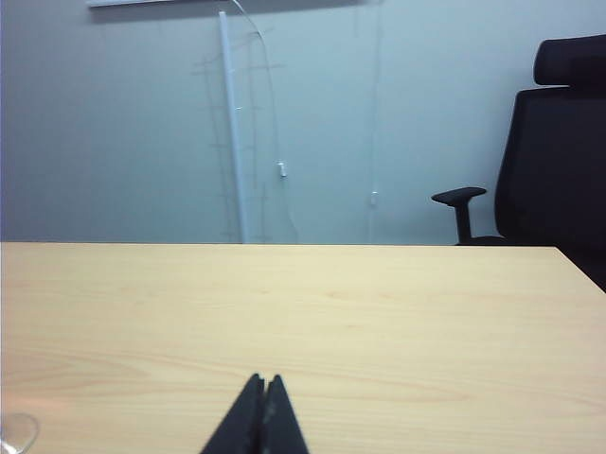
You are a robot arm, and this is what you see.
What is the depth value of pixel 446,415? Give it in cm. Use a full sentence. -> The z-distance from the camera to pixel 446,415 is 35 cm.
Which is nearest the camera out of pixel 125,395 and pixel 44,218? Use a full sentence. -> Between pixel 125,395 and pixel 44,218, the one that comes first in depth is pixel 125,395.
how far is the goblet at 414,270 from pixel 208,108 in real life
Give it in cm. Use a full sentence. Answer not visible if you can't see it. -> not visible
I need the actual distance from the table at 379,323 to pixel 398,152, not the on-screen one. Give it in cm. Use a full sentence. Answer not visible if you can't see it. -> The Euclidean distance from the table at 379,323 to pixel 398,152 measures 132 cm.
